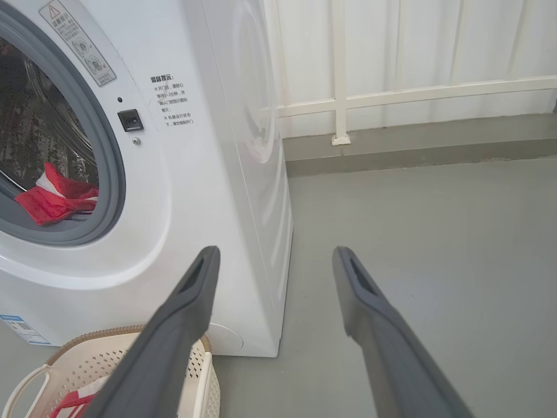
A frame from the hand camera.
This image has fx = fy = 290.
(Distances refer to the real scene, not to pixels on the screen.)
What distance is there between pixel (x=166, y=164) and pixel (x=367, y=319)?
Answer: ~0.273m
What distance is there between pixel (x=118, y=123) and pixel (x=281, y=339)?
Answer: ~0.458m
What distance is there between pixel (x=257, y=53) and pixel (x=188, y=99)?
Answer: ~0.241m
